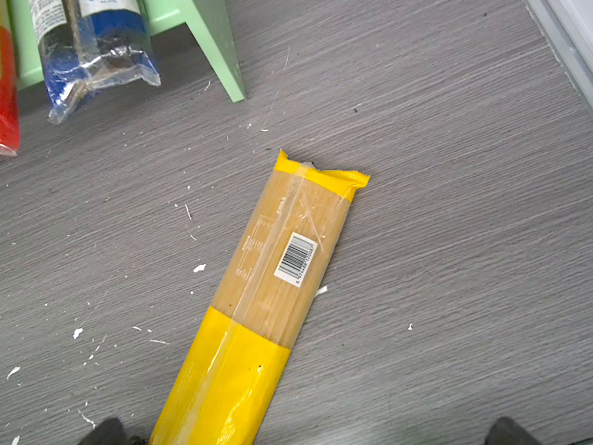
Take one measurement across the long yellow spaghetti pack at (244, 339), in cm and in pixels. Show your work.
Real size ≈ 8.0 cm
Endpoints: (203, 321), (287, 359)
Size in the image = √((287 - 203)² + (359 - 321)²) = 92 px
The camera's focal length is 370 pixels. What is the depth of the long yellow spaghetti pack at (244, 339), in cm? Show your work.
Distance from the camera = focal length × real size / size in the image = 370 × 8.0 / 92 = 32.2 cm
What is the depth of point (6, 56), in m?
0.278
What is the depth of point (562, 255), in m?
0.298
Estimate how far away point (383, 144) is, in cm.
35.3
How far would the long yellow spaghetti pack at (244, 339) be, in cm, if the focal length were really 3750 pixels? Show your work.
Distance from the camera = focal length × real size / size in the image = 3750 × 8.0 / 92 = 326.1 cm
